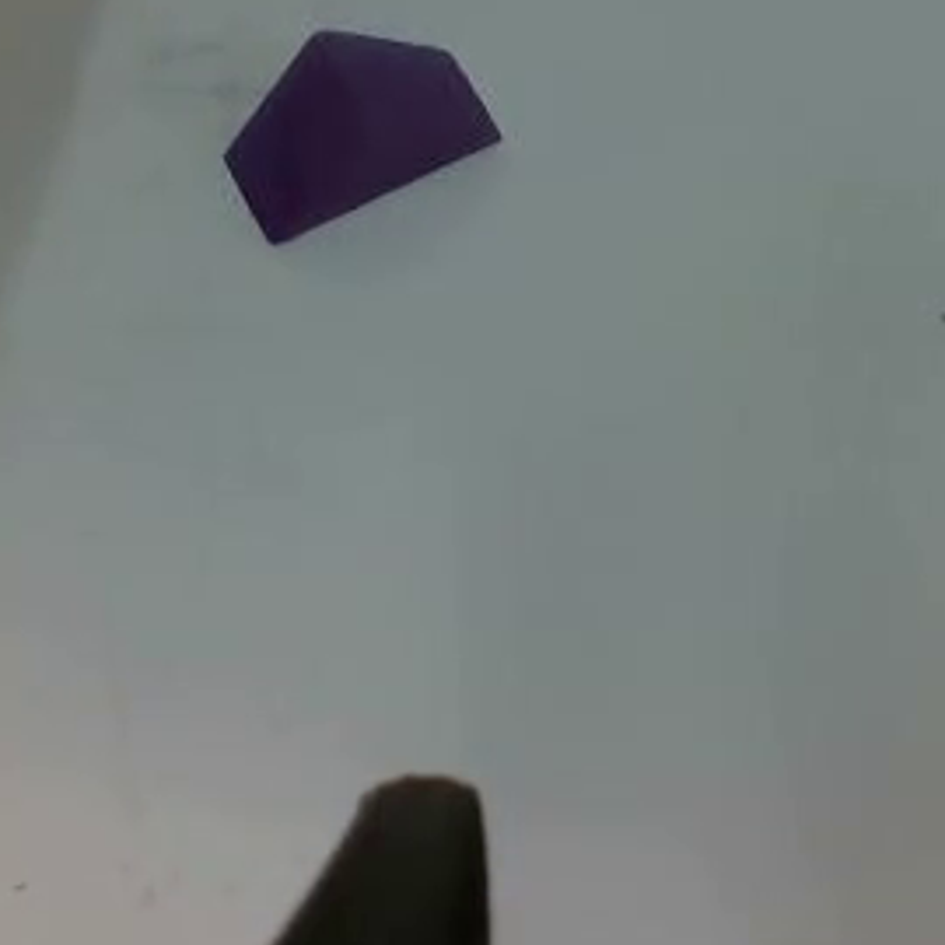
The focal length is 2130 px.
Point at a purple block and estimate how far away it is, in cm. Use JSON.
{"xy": [365, 117], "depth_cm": 46.7}
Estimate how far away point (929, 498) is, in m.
0.446
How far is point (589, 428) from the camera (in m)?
0.458
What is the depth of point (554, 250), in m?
0.480
